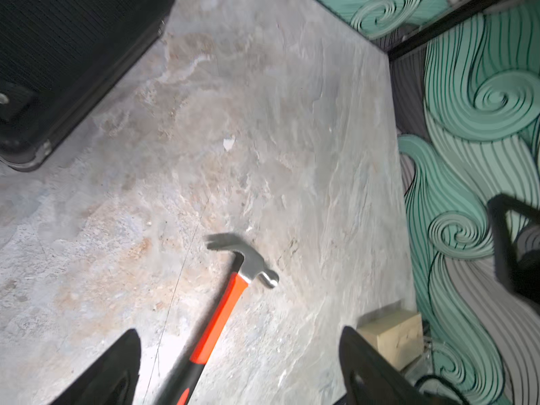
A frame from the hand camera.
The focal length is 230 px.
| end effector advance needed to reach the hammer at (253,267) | 16 centimetres |
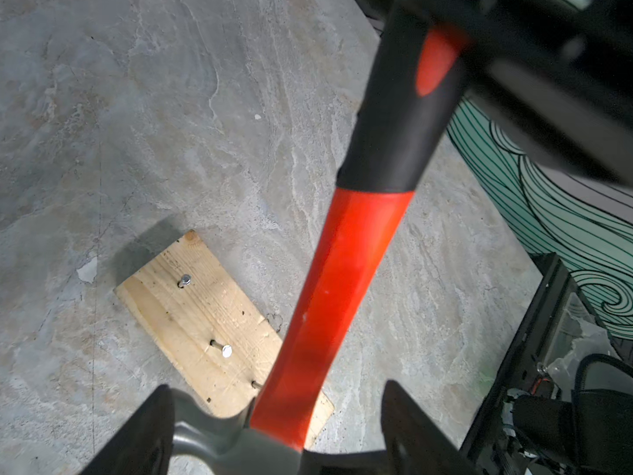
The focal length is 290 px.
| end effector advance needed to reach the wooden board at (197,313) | 12 centimetres |
